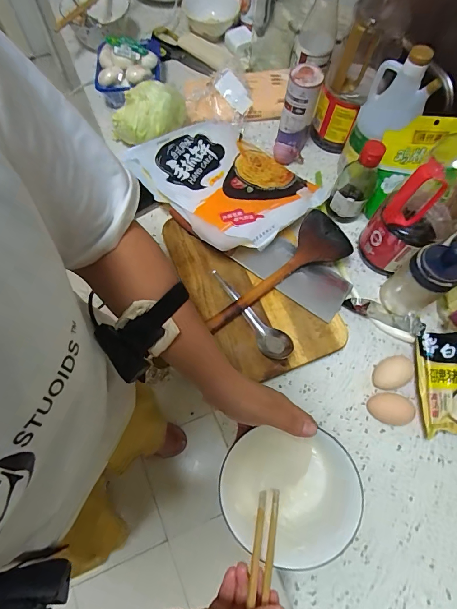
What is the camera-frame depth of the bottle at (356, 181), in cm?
55.6
